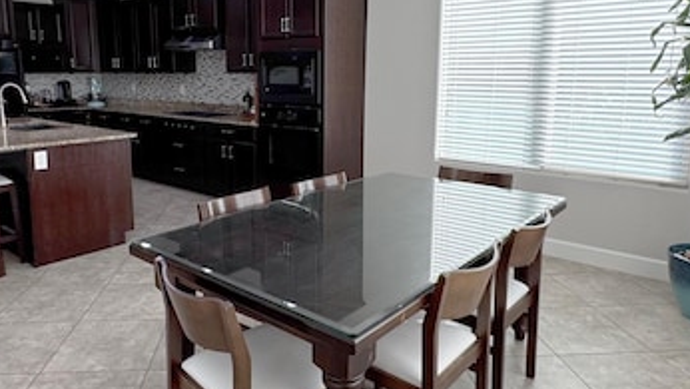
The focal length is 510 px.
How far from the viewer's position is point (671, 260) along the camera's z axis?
9.93 feet

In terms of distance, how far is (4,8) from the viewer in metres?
5.82

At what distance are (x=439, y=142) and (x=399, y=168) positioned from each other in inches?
17.0

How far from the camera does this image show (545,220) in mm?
2090

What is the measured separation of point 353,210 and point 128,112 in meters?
4.87

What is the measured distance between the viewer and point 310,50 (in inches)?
167

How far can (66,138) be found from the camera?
11.1 feet

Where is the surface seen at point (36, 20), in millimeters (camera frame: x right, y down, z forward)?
(-4133, -2322, 6273)

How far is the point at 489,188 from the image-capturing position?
278 cm

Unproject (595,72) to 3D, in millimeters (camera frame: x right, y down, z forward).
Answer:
(1667, -836, 3549)

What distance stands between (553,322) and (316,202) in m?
1.53

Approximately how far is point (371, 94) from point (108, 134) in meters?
2.25

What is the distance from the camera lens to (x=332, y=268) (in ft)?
5.18

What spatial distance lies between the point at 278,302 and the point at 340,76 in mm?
3296

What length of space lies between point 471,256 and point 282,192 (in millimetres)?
3025

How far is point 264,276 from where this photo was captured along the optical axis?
4.91 ft

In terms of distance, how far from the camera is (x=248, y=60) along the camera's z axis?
16.8ft

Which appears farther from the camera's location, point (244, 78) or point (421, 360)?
point (244, 78)

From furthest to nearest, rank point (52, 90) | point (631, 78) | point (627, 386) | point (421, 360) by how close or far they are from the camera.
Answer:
point (52, 90) → point (631, 78) → point (627, 386) → point (421, 360)

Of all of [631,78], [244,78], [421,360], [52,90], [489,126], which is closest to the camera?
[421,360]

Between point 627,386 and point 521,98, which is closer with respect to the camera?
point 627,386

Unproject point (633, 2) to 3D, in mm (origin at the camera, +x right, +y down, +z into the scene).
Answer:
(1813, -1233, 3334)

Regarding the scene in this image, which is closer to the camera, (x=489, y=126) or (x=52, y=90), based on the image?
(x=489, y=126)
